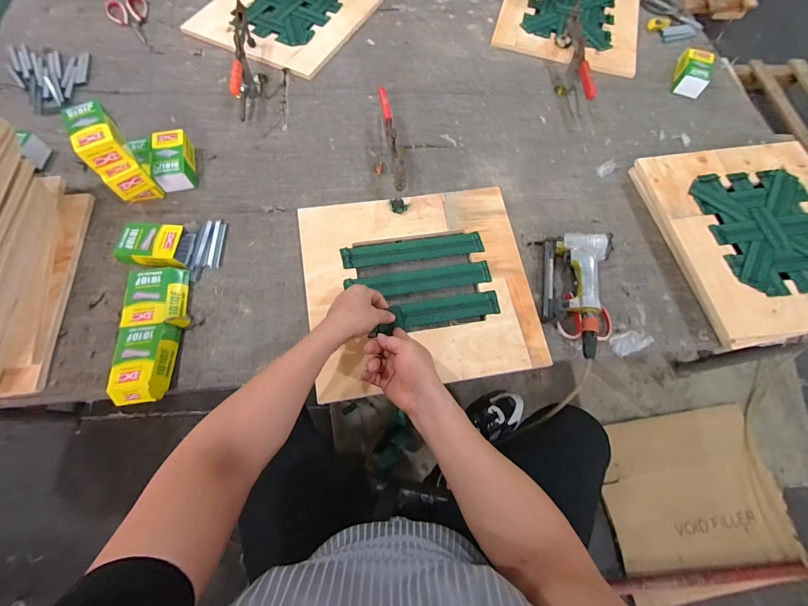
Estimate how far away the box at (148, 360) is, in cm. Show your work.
Opposite edges: (145, 325), (145, 403)
Physical span: about 13.2 cm
Span in the image = 403 - 325 = 78 px
Focal length: about 340 px
Depth = focal length * physical span / span in the image = 340 * 13.2 / 78 = 57.5 cm
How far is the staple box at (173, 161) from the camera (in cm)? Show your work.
Opposite edges: (172, 129), (172, 192)
Physical span: about 13.6 cm
Span in the image = 192 - 129 = 63 px
Depth = focal length * physical span / span in the image = 340 * 13.6 / 63 = 73.4 cm
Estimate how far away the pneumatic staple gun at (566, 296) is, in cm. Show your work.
Opposite edges: (585, 233), (585, 359)
Physical span: about 24.4 cm
Span in the image = 359 - 233 = 126 px
Depth = focal length * physical span / span in the image = 340 * 24.4 / 126 = 65.8 cm
